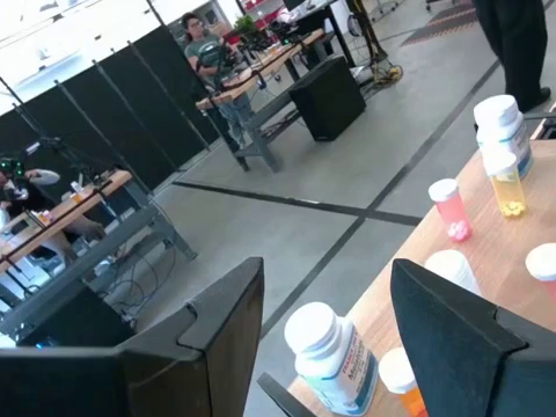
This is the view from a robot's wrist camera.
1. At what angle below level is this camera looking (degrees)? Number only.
22
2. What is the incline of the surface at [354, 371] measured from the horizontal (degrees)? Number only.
88
